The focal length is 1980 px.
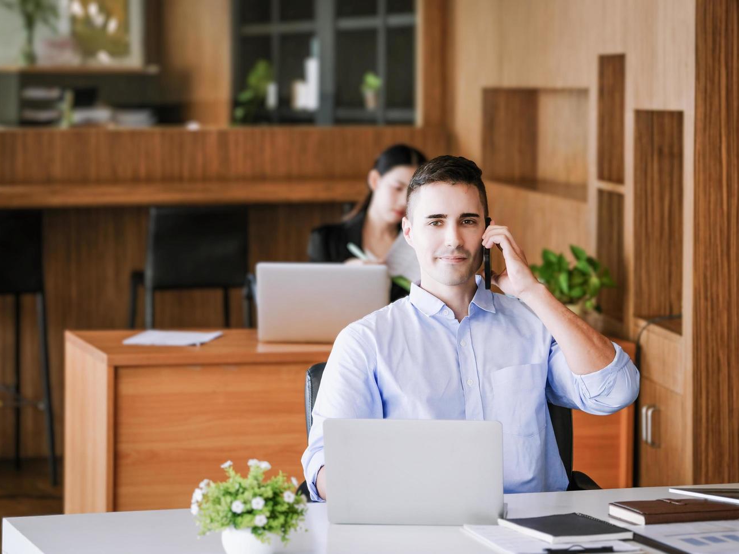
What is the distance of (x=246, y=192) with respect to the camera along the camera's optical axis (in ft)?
28.3

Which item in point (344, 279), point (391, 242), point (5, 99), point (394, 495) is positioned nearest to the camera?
point (394, 495)

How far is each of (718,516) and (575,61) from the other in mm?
4097

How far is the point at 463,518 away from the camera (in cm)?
310

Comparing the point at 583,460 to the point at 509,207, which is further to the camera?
the point at 509,207

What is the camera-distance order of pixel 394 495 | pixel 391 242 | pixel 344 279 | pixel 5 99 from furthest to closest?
pixel 5 99 → pixel 391 242 → pixel 344 279 → pixel 394 495

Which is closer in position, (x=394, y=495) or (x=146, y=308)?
(x=394, y=495)

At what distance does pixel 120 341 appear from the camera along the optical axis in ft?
19.9

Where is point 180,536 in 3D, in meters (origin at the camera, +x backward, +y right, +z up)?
(-3.10, -0.30, -0.41)

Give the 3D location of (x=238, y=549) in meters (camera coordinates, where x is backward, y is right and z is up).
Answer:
(-2.89, -0.19, -0.40)

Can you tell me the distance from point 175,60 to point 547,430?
18.5 feet

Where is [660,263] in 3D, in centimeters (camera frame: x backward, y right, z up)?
(-626, 92, 4)

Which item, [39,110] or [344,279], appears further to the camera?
[39,110]

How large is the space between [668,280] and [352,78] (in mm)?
3562

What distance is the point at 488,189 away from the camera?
8744 mm

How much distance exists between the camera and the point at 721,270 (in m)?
5.50

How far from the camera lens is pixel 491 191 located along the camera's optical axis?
28.8ft

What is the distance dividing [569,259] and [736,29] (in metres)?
2.04

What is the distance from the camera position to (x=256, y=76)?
9.47 m

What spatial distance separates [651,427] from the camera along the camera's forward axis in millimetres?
6053

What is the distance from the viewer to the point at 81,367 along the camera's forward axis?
6110 mm

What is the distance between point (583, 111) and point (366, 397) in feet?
14.8

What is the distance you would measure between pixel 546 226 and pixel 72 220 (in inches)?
89.4
